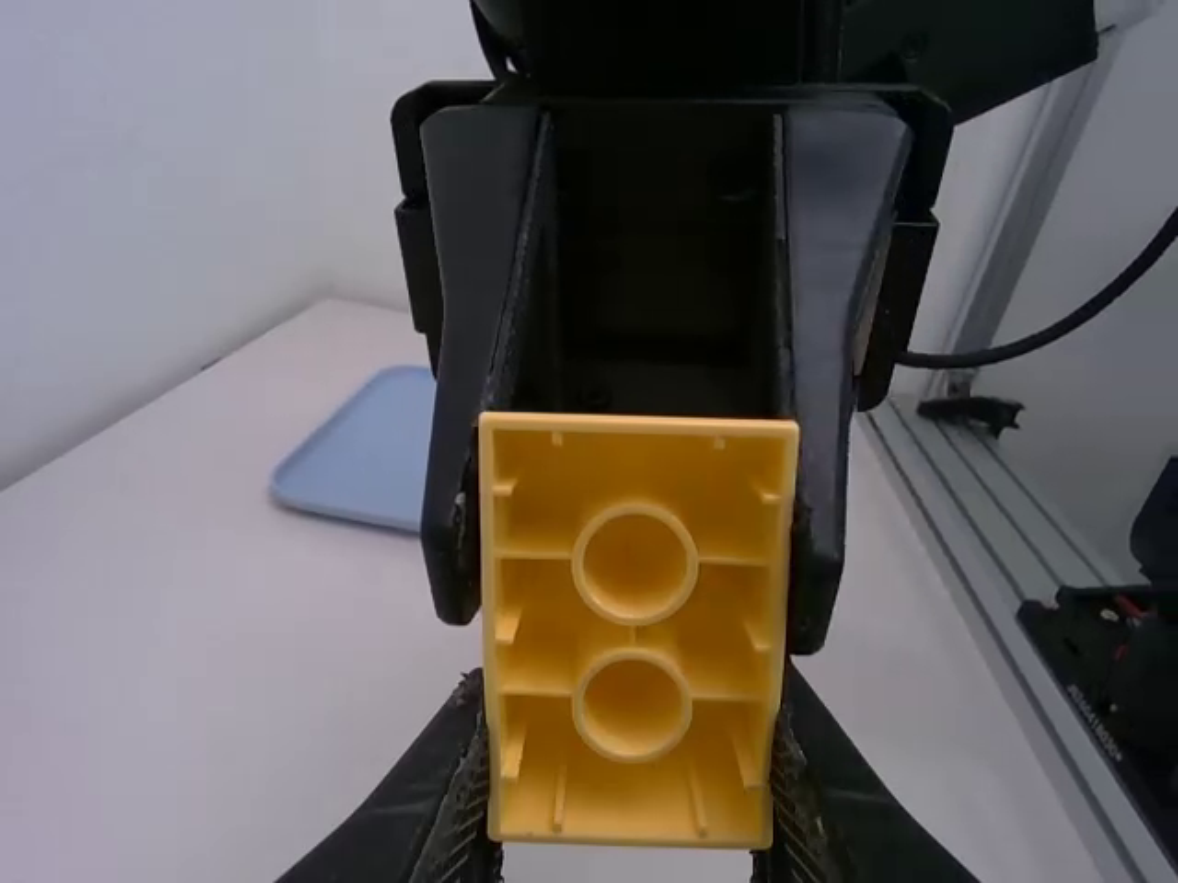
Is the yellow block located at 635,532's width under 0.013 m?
No.

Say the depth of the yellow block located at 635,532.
0.078 m.

